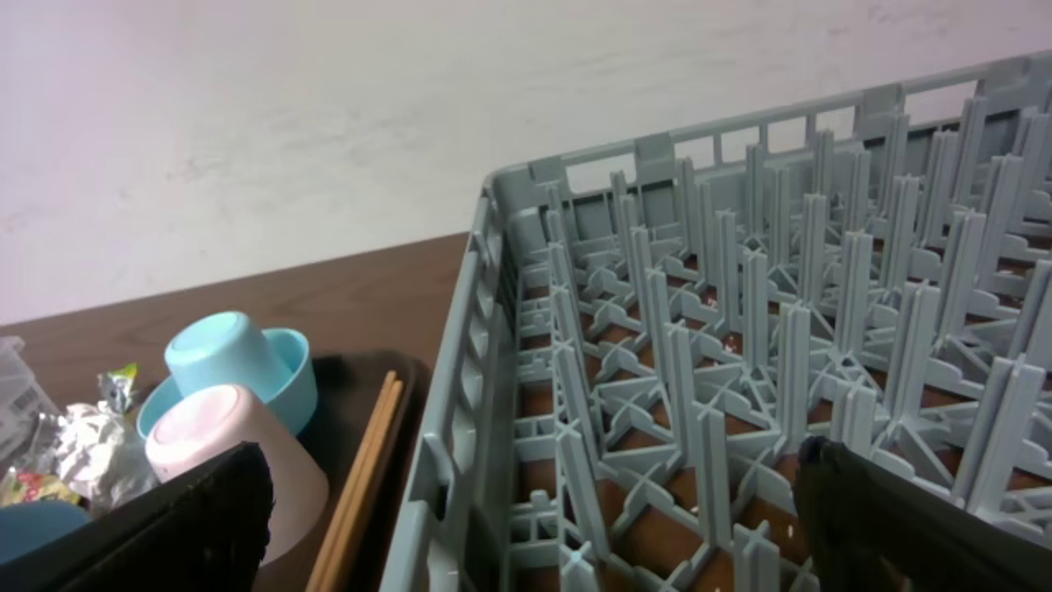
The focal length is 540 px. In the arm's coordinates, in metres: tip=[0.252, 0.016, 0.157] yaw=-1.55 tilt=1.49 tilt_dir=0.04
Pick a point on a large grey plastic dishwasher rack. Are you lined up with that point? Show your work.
Large grey plastic dishwasher rack: at (926, 245)
Where the gripper would land if it went straight down: below the image
Gap right in the image ≈ 0.262 m
Gap up in the image ≈ 0.291 m
Image right, in the arm's axes = (cos(yaw), sin(yaw)) = (cos(-1.55), sin(-1.55)) = (0.021, -1.000)
Image up, in the arm's axes = (-sin(yaw), cos(yaw)) = (1.000, 0.021)
Move = gap right · image right + gap up · image up = 0.262 · (0.021, -1.000) + 0.291 · (1.000, 0.021) = (0.297, -0.256) m
Goal = tip + move = (0.252, 0.016) + (0.297, -0.256) = (0.549, -0.240) m
Distance to move = √(0.297² + (-0.256)²) = 0.392 m
Lined up (within 0.02 m)? 0.392 ≥ 0.02, so no
